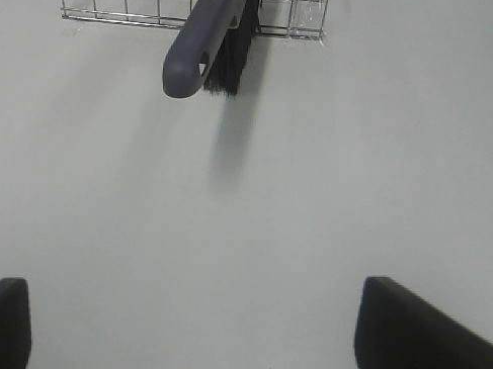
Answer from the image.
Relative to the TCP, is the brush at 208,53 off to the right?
yes
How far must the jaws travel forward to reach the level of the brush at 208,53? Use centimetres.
25.8cm
